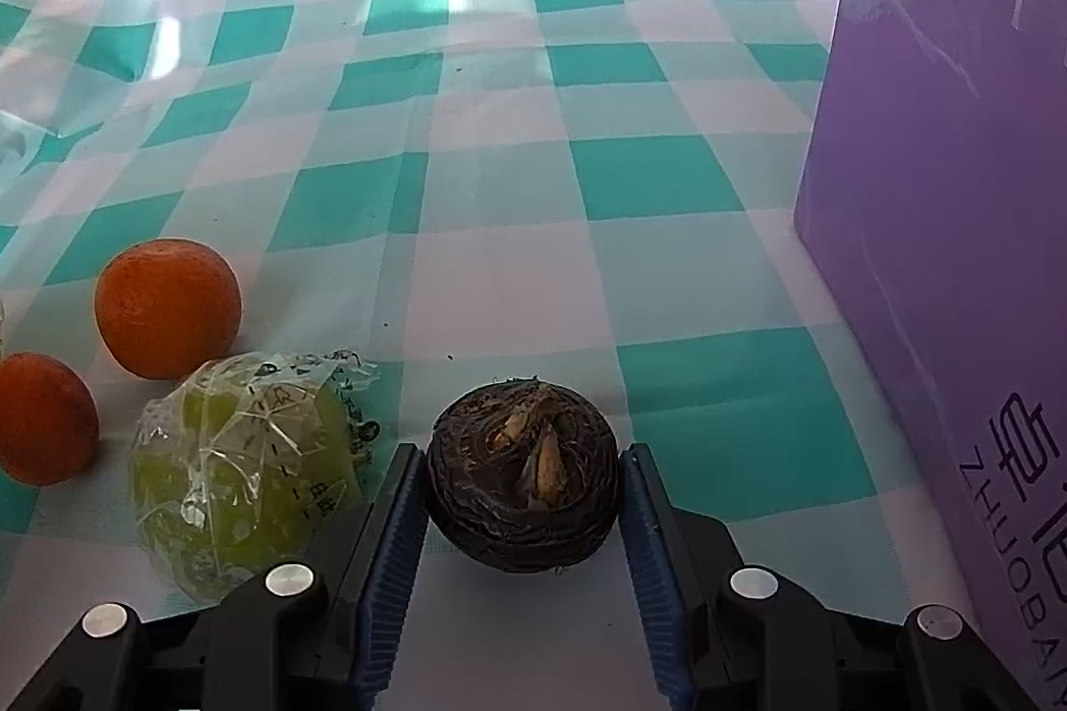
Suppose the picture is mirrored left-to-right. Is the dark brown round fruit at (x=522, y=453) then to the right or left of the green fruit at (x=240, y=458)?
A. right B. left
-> B
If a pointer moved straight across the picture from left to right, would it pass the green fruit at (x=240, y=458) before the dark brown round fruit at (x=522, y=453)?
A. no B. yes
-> B
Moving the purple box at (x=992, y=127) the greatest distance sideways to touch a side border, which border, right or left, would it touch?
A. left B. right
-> A
